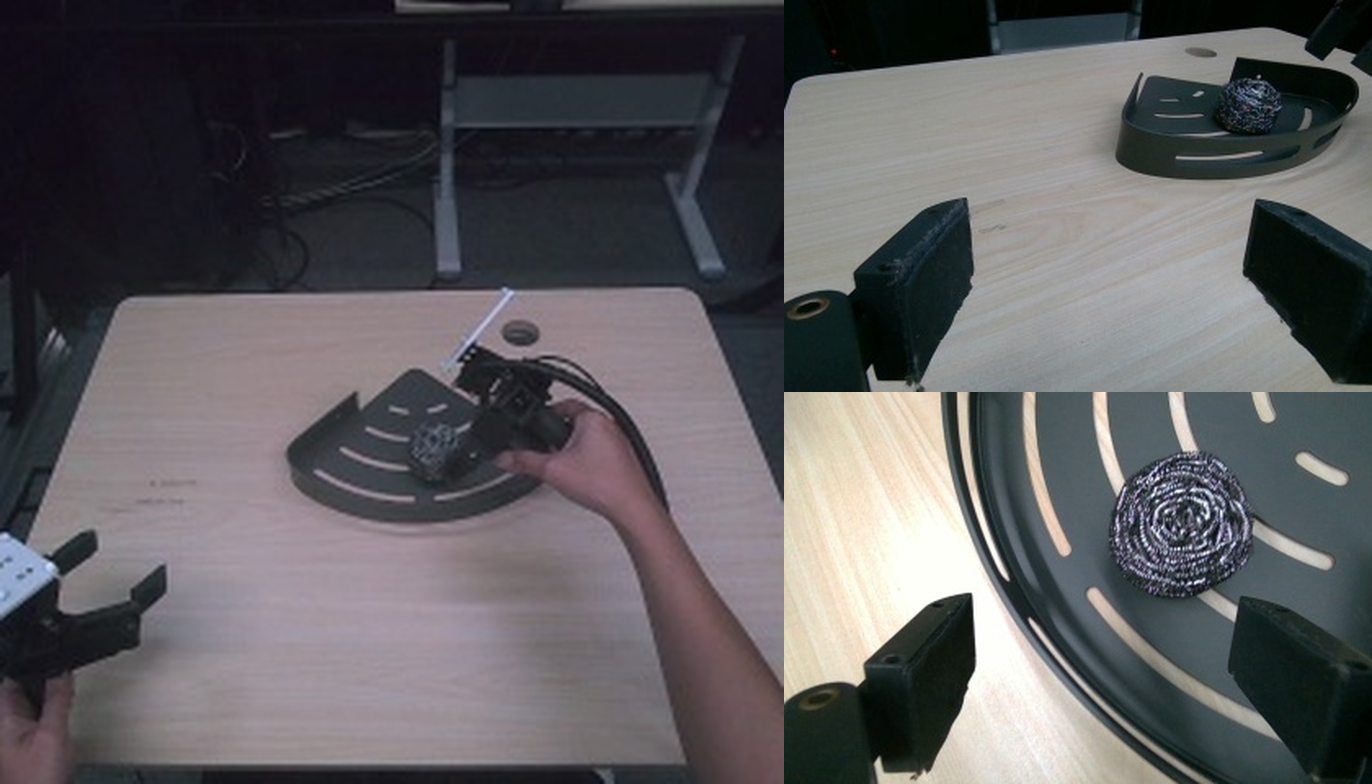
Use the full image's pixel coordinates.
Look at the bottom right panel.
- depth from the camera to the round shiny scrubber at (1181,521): 14.1 centimetres
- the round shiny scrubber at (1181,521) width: 5.8 centimetres
